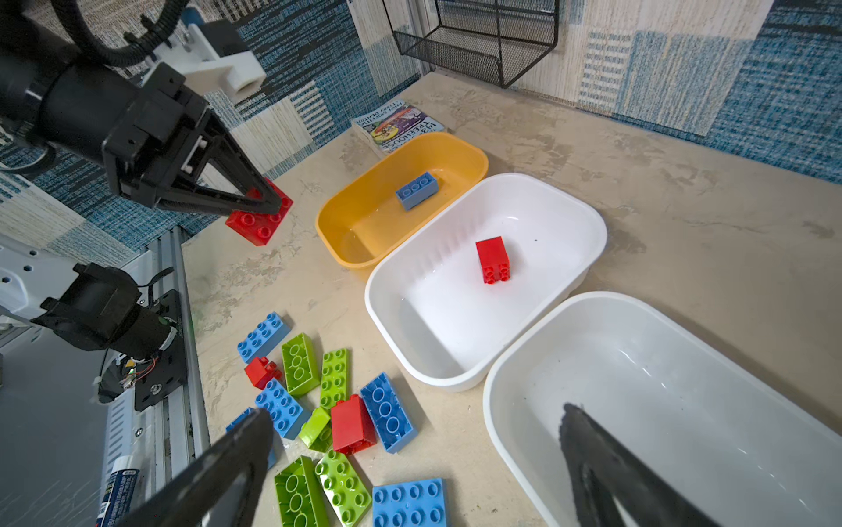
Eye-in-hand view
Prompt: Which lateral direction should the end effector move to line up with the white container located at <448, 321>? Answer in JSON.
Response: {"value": "right"}

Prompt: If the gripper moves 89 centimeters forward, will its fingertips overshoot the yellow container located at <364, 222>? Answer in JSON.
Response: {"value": true}

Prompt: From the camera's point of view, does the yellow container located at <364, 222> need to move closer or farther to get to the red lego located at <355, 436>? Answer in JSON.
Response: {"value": "closer"}

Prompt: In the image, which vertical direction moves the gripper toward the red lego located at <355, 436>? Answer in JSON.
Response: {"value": "down"}

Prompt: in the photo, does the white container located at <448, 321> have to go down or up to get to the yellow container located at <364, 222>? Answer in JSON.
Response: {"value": "up"}

